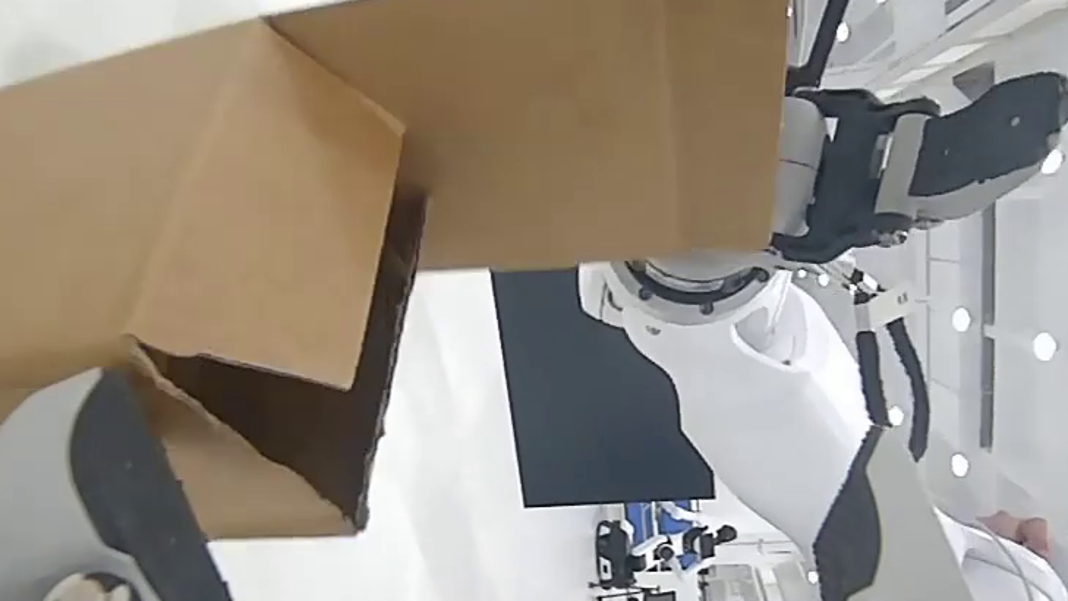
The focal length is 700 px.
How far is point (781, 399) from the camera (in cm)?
35.7
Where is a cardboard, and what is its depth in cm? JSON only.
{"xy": [217, 214], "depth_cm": 11.9}
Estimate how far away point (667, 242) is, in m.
0.18
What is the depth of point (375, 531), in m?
0.36
